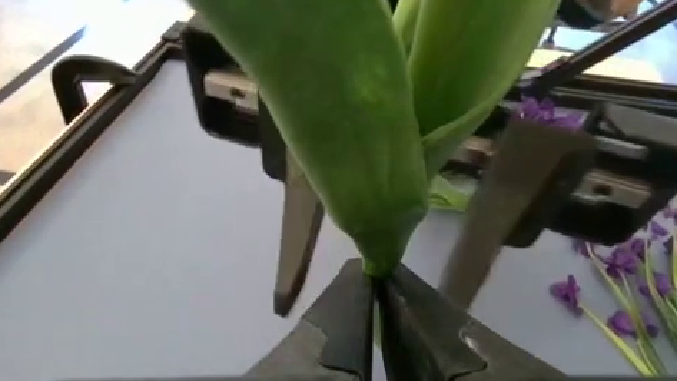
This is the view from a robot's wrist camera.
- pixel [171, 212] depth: 42.4 cm
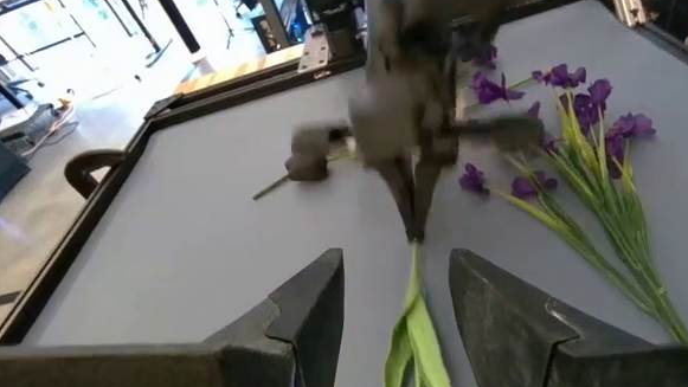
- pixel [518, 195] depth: 32.4 cm
